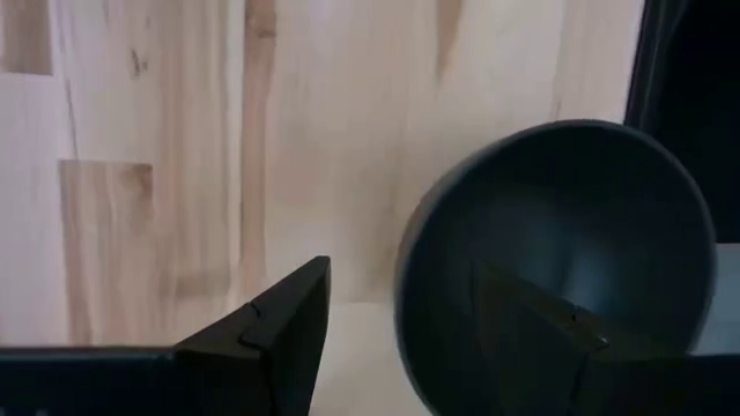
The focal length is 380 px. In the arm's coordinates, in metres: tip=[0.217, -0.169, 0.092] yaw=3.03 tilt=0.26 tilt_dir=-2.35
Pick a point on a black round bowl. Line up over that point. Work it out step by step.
Black round bowl: pixel (571, 207)
Spot straight below the gripper: (359, 217)
Gap right in the picture: about 0.108 m
Gap up in the picture: about 0.008 m
Picture right, in the arm's axes = (cos(yaw), sin(yaw)) = (cos(3.03), sin(3.03)) = (-0.994, 0.111)
Picture up, in the arm's axes = (-sin(yaw), cos(yaw)) = (-0.111, -0.994)
Move = gap right * picture right + gap up * picture up = 0.108 * (-0.994, 0.111) + 0.008 * (-0.111, -0.994) = (-0.108, 0.004) m
New position = tip + move = (0.217, -0.169) + (-0.108, 0.004) = (0.109, -0.165) m
Distance to move = sqrt((-0.108)^2 + 0.004^2) = 0.108 m
Lined up before moving (within 0.02 m)? 0.108 >= 0.02, so no
